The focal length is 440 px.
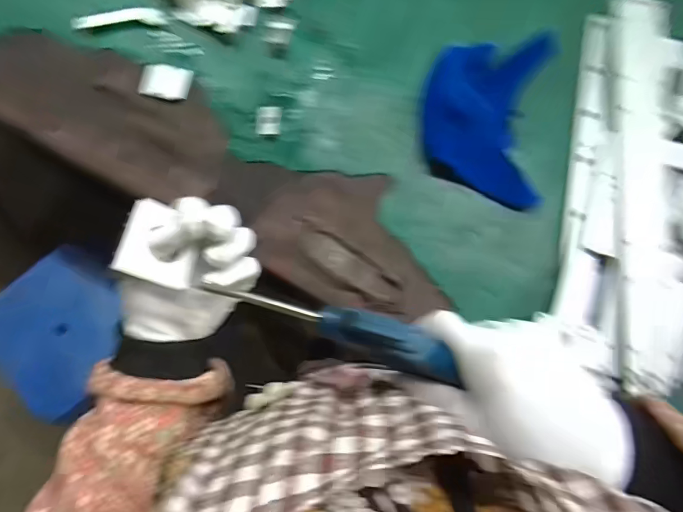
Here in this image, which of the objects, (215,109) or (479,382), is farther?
(215,109)

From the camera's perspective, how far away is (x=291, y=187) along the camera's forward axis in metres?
0.547

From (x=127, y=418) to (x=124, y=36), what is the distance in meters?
0.479

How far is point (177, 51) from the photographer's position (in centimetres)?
55.3

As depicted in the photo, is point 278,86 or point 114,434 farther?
point 278,86

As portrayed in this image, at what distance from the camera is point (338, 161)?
1.796ft

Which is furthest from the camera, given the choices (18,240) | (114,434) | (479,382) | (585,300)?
(18,240)

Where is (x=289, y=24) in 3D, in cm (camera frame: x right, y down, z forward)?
(-6.6, -29.2, 55.3)

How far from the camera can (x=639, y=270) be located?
0.504 m

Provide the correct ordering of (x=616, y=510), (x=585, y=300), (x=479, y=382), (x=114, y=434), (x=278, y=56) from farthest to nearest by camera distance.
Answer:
1. (x=278, y=56)
2. (x=585, y=300)
3. (x=114, y=434)
4. (x=479, y=382)
5. (x=616, y=510)

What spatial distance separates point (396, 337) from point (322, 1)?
484 mm

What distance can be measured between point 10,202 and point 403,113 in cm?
148.8

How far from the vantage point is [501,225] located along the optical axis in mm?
528

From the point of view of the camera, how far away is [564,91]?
56.7 centimetres

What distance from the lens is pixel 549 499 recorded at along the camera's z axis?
19.3cm

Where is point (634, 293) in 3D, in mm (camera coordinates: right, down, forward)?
(337, 43, 503)

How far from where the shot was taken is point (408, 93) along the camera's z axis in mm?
549

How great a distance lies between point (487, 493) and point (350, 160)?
0.412m

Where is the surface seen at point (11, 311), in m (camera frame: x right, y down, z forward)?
(-0.620, 0.105, 0.823)

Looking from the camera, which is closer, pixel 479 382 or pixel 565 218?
pixel 479 382

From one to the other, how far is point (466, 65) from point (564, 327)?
1.086ft

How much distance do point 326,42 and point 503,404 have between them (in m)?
0.490

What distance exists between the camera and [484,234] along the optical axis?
0.520 meters
